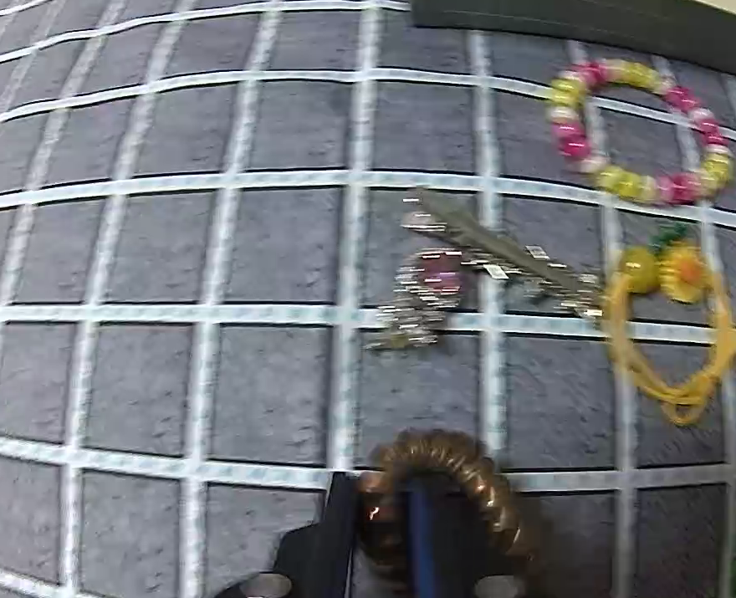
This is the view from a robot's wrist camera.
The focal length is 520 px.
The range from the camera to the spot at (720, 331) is 4.9 in.
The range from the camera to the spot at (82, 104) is 5.9 in.
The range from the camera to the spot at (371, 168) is 5.4 in.
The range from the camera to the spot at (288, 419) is 4.7 in.
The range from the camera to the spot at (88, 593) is 4.1 in.
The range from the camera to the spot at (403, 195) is 5.3 in.
